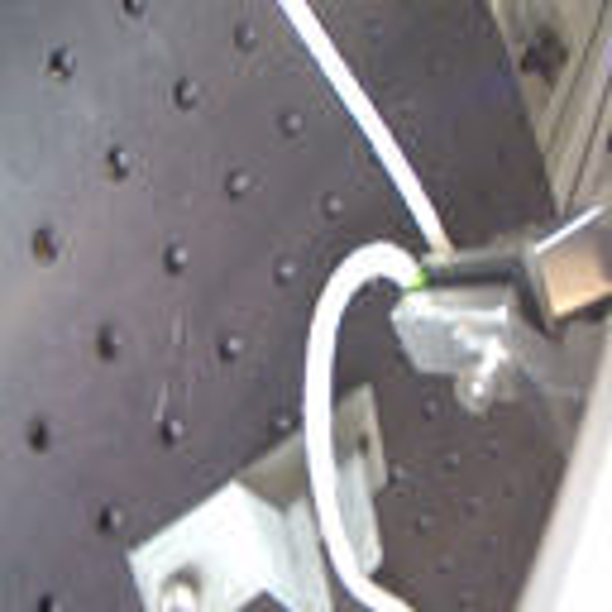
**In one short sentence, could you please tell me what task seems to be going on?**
It may involve handling or routing a white cable near some metal brackets, though the exact task isn't clear.

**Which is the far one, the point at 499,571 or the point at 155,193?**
The point at 499,571

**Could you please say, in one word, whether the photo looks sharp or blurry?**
Blurry

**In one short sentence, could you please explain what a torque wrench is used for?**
A torque wrench is used to tighten a bolt or nut to a specific torque.

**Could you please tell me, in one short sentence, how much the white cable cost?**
I'm sorry, but the photo can't show what the cable cost.

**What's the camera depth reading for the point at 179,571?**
12.6 cm

